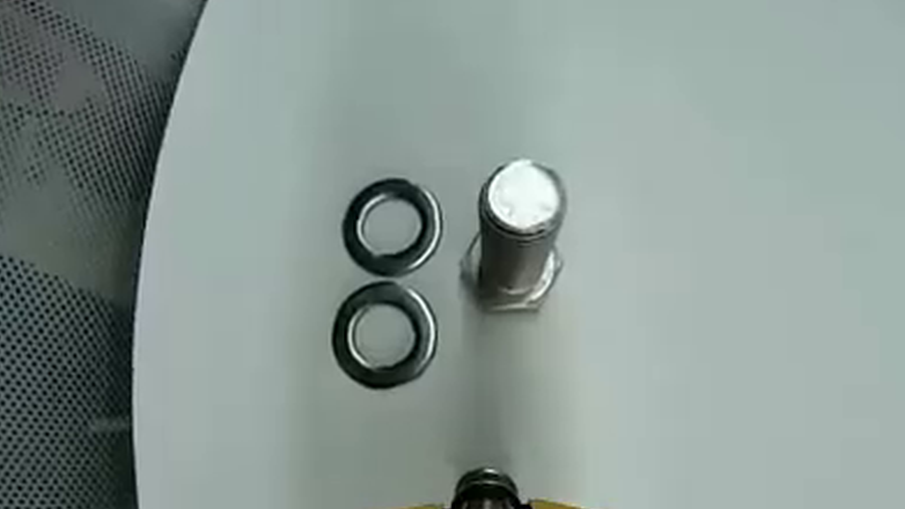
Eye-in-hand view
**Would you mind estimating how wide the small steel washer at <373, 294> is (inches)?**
1.4 inches

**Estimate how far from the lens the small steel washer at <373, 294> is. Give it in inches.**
6.5 inches

